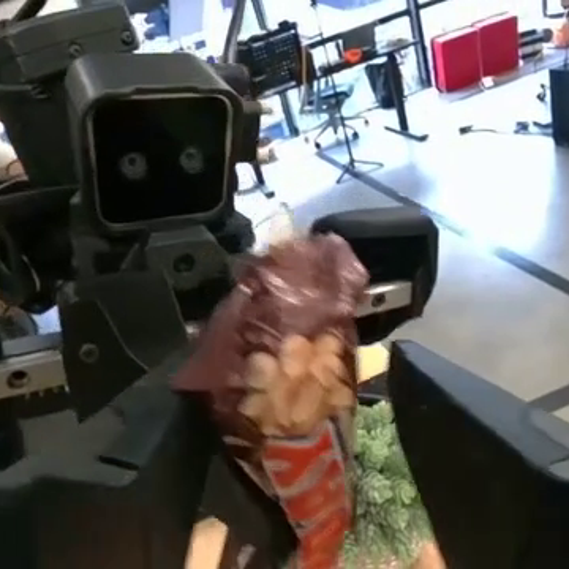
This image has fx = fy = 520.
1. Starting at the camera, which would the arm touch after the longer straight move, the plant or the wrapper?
the plant
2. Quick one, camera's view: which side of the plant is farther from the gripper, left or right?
right
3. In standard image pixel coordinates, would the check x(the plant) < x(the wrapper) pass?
no
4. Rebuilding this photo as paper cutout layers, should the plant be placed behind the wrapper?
yes
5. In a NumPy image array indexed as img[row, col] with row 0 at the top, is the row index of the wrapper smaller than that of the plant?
yes
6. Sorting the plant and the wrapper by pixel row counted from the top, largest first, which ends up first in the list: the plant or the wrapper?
the plant
